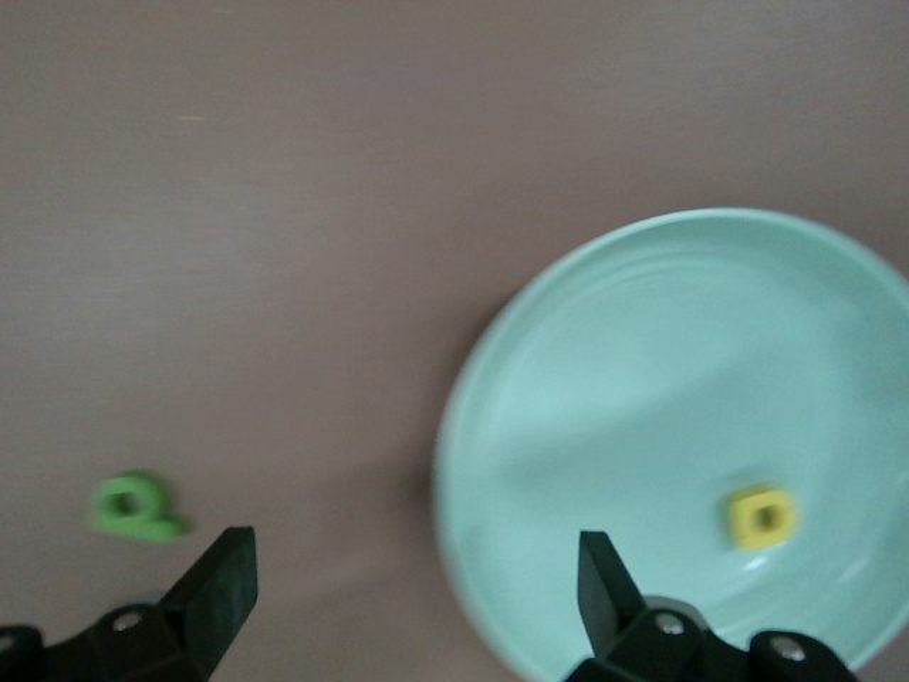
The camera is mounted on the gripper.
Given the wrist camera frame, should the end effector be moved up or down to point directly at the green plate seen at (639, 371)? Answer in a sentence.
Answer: As shown by the wrist cam, the gripper reaches the green plate in aim by moving up.
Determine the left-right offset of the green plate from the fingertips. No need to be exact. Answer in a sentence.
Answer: Measured left/right from the fingertips, the green plate sits 83 mm to the right.
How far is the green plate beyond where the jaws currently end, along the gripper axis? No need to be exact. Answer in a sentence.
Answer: Measured along the approach axis, the fingertips are short of the green plate by 58 mm.
